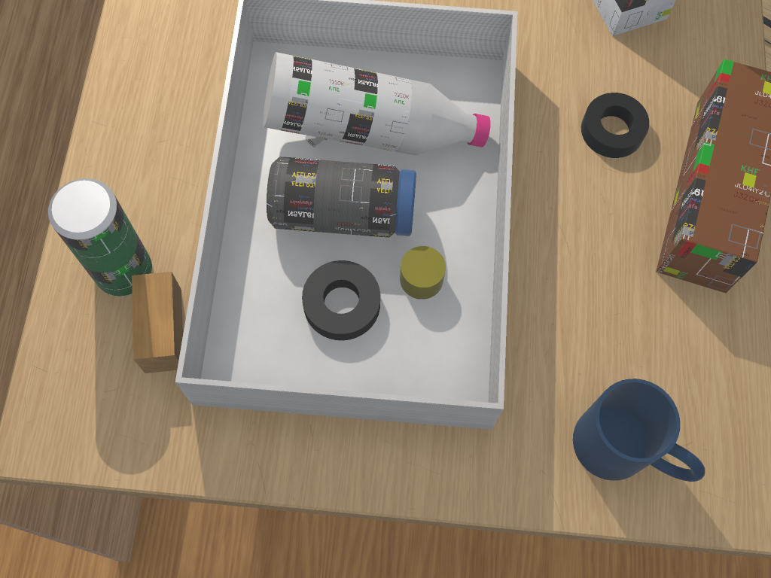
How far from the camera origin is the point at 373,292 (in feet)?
2.682

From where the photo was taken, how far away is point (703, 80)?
0.927 meters

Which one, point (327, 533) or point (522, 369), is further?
point (327, 533)

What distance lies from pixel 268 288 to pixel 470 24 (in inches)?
12.44

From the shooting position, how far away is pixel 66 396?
0.802 meters

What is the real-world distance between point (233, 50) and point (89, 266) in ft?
0.779

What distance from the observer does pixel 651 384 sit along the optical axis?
725 mm

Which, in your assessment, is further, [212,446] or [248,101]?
[248,101]

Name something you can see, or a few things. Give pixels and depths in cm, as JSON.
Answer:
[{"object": "bottle", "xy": [365, 107], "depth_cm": 81.9}, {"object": "cylinder", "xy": [422, 272], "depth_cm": 81.3}]

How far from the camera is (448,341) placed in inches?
32.37

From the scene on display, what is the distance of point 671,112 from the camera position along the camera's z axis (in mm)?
913

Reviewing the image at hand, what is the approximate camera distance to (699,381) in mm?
815

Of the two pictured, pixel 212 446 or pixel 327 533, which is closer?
pixel 212 446

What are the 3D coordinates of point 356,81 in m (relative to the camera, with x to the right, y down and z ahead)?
(-0.026, -0.184, 0.820)

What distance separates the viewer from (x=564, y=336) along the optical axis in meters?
0.829

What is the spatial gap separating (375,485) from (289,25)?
44.9 cm

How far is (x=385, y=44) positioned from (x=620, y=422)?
1.409ft

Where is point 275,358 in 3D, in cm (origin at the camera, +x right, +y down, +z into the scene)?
(-9.6, 6.1, 81.4)
